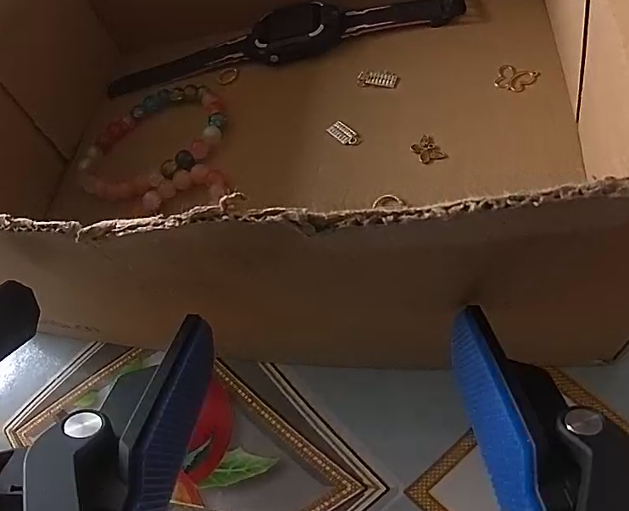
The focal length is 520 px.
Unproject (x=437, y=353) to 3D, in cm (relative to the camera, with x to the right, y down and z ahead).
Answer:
(3.9, 3.2, 16.2)

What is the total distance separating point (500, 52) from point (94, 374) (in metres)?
0.26

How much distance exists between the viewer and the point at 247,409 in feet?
0.65

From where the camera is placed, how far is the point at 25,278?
0.16 meters

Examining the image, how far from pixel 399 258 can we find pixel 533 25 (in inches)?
8.48

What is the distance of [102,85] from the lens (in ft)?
1.08

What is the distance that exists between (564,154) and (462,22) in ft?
0.35

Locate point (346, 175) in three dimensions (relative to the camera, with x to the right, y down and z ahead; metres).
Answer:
(0.014, -0.036, 0.235)

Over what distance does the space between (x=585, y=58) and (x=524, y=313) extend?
0.12 metres

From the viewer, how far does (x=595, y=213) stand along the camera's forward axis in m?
0.08

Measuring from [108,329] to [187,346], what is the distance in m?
0.11

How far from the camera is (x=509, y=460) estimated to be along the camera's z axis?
8.0 centimetres

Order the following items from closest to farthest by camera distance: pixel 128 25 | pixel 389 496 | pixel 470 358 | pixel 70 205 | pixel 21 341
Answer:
pixel 470 358 < pixel 21 341 < pixel 389 496 < pixel 70 205 < pixel 128 25

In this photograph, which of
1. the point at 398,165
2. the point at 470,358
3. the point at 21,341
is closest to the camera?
the point at 470,358

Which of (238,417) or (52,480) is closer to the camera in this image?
(52,480)

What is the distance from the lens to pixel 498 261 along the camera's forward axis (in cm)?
9.9

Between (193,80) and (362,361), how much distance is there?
0.691 feet

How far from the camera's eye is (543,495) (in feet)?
0.22

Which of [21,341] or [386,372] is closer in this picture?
[21,341]

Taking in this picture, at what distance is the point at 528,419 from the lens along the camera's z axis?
0.264 feet

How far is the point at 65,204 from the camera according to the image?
28.8 centimetres

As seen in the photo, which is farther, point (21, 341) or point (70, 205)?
point (70, 205)

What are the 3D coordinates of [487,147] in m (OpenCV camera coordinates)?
(0.077, -0.047, 0.219)
